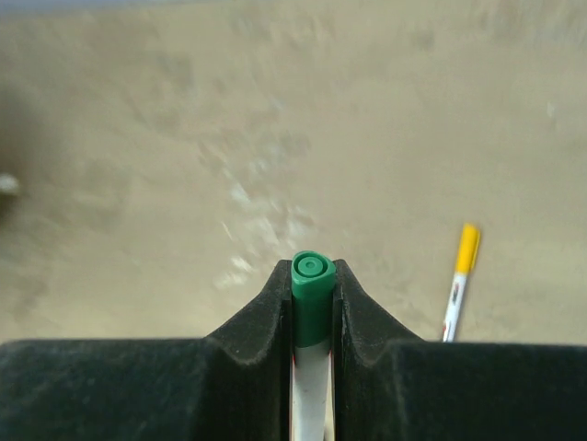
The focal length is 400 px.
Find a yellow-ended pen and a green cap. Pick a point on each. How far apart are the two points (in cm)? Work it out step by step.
Yellow-ended pen: at (471, 234), depth: about 33.1 cm
Green cap: at (314, 270), depth: about 11.5 cm
Difference in the image plane: about 13.0 cm
Depth difference = 33.1 - 11.5 = 21.6 cm
Straight-line distance = sqrt(difference in the image plane^2 + depth difference^2) = sqrt(13.0^2 + 21.6^2) = 25.2 cm
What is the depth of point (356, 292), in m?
0.108
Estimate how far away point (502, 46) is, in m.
0.367
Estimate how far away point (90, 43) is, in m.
0.519
